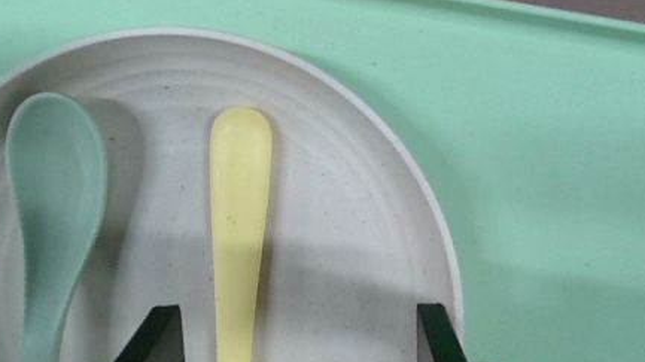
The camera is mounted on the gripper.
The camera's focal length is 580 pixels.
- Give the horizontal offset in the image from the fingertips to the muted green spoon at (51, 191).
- Left by 4 in.
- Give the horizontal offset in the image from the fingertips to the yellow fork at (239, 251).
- Left by 1 in.
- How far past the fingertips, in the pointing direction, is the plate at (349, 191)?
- About 2 in.
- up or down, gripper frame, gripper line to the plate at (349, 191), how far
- Up by 1 in.
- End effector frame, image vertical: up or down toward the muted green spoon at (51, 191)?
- Up.
